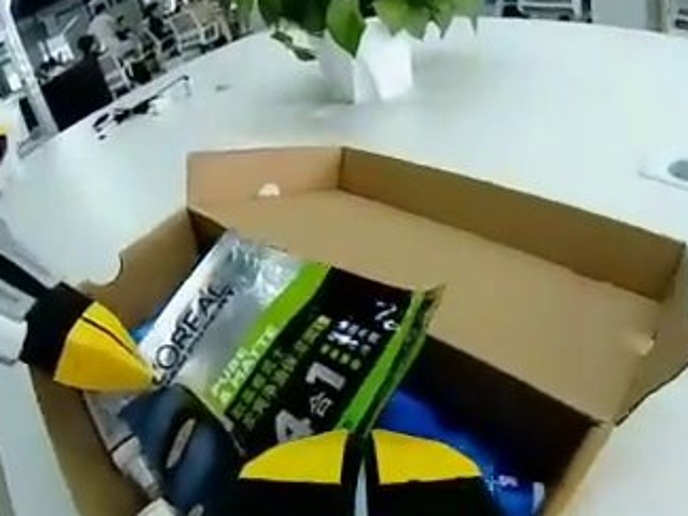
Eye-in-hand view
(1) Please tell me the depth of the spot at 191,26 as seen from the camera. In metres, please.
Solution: 4.717 m or so.
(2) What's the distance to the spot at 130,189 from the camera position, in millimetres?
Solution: Around 633 mm.
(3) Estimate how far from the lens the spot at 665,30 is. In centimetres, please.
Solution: Looks like 209.2 cm.
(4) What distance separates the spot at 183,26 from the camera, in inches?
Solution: Close to 185.1 in.
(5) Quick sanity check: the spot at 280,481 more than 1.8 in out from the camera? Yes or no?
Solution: yes
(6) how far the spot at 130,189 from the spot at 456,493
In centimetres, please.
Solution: 67.7 cm
